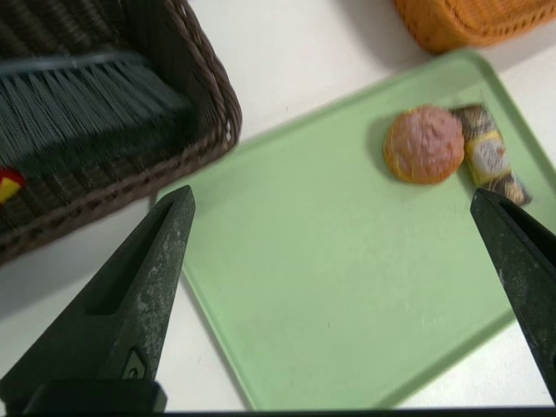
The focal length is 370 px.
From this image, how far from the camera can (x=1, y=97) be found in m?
0.260

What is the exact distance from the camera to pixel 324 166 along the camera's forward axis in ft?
1.176

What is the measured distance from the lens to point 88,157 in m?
0.287

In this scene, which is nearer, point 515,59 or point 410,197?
point 410,197

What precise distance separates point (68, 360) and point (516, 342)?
0.398 meters

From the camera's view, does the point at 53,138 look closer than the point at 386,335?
Yes

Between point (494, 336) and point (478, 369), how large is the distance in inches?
1.38

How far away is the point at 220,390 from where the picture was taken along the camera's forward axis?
31.3cm

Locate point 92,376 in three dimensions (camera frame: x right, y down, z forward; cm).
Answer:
(-3.1, 2.8, 6.4)

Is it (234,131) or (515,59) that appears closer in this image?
(234,131)

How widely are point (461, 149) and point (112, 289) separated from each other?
319 millimetres

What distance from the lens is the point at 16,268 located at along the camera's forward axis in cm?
32.0

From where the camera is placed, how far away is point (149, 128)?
292 mm

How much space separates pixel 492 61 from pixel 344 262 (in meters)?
0.291

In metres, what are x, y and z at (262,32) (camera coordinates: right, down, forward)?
(-0.015, -0.180, 0.384)

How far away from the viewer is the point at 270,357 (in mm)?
319

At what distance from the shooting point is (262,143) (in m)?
0.356
